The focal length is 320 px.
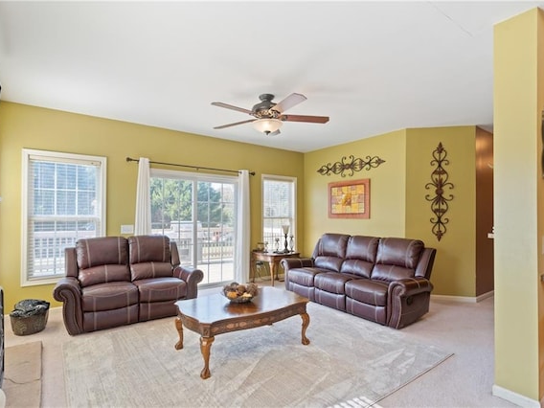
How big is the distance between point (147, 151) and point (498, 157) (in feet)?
14.9

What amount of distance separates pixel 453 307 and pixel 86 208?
5.46 metres

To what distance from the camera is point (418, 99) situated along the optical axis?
3.92 meters

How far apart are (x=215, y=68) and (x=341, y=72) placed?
1.22 metres

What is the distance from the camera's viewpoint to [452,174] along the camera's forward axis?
5.11 m

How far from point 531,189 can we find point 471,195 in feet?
10.0

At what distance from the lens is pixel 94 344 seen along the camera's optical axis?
3.20 m

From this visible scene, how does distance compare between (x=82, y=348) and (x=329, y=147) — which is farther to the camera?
(x=329, y=147)

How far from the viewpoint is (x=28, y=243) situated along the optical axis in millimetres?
4079

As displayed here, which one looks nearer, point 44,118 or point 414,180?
point 44,118

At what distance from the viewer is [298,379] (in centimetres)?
261

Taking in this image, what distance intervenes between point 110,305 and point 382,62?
12.5 feet

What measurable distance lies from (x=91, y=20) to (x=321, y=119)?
221 centimetres

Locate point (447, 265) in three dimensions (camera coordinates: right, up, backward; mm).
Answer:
(2758, -971, -5127)

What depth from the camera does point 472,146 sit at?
16.5ft

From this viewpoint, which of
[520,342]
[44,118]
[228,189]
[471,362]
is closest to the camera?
[520,342]

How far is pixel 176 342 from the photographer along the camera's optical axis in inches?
129

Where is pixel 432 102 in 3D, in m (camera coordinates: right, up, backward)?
(1.97, 1.26, -4.01)

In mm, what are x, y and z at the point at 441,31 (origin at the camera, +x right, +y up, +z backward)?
(1288, 1320, -2488)

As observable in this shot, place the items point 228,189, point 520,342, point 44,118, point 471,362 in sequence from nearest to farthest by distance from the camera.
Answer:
point 520,342
point 471,362
point 44,118
point 228,189

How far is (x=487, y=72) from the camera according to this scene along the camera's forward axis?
3.19 m

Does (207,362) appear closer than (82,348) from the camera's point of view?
Yes

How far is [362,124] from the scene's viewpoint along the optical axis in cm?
499
